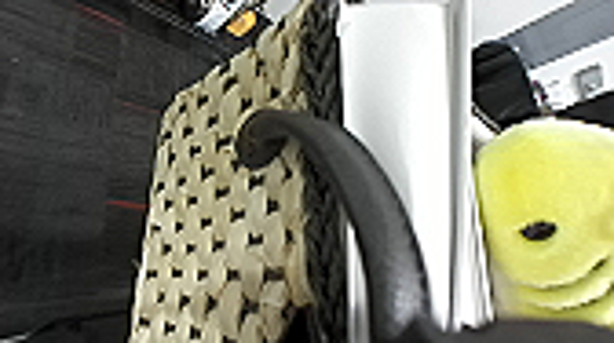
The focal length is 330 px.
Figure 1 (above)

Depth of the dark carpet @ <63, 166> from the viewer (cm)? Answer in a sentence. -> I'd estimate 82.3 cm.
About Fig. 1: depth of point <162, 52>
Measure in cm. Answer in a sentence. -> I'd estimate 115.2 cm.
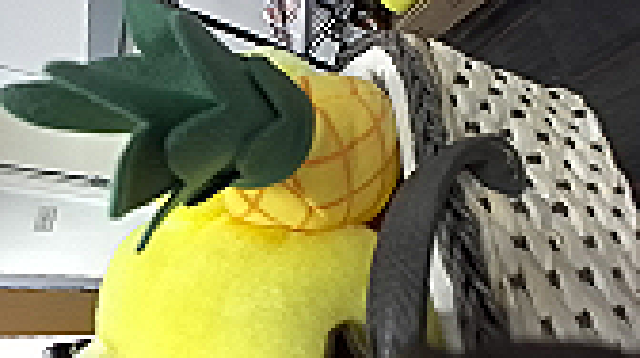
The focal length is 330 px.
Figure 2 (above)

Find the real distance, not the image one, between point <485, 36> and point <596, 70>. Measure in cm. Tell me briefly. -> 38.1 cm or so.
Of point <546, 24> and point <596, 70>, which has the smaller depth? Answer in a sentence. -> Point <596, 70> is in front.
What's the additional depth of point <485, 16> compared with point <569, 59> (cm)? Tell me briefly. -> 24.6 cm behind.
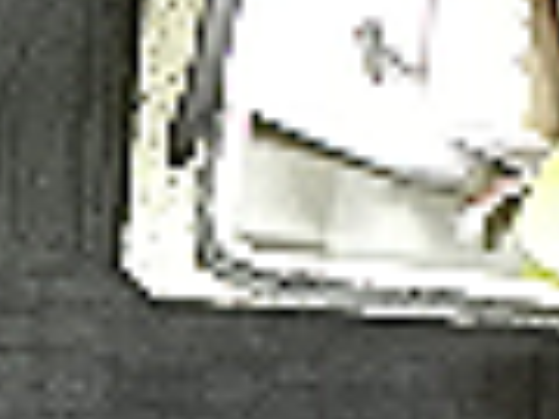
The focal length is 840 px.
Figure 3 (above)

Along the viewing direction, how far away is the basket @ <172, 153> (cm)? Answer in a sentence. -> I'd say 38.5 cm.
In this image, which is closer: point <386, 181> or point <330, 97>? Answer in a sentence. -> The nearer one is point <330, 97>.
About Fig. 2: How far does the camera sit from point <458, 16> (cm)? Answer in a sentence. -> Point <458, 16> sits about 117.5 cm away.
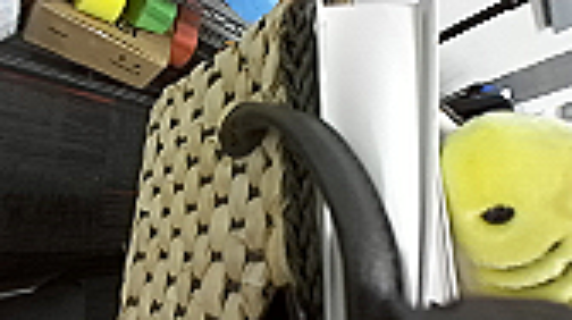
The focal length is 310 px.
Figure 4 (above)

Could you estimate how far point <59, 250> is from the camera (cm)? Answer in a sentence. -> Its depth is about 76.0 cm.
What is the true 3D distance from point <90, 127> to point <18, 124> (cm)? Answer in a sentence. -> My estimate is 16.3 cm.
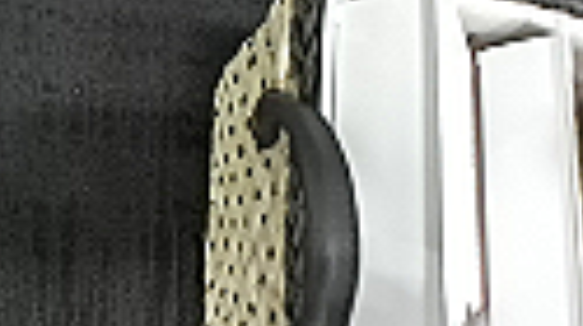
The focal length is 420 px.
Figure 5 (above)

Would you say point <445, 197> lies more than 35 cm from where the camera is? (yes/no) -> no
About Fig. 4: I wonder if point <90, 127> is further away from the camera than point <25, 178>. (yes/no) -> yes
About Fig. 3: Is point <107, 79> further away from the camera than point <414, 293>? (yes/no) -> yes
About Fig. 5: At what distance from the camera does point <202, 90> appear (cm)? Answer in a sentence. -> I'd estimate 34.0 cm.
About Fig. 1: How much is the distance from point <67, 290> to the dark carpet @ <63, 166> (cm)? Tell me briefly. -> ~30.5 cm
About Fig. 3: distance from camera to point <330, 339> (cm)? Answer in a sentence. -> Its depth is about 57.0 cm.
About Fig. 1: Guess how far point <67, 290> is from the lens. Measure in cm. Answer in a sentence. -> It's 75.6 cm away.
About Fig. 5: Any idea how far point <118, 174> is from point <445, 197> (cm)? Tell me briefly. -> Close to 23.5 cm.
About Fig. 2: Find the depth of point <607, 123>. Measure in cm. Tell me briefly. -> 78.0 cm, roughly.
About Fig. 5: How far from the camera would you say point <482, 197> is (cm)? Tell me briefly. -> Depth: 23.2 cm.
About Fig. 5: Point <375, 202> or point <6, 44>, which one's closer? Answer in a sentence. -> Point <375, 202> is closer to the camera.
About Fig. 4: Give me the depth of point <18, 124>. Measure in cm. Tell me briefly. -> Somewhere near 76.7 cm.
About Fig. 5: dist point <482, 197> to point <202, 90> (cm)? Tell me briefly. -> Estimated: 22.1 cm.
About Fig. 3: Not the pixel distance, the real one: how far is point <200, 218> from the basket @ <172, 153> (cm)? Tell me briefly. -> roughly 3.8 cm
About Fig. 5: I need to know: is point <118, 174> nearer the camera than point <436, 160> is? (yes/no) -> no
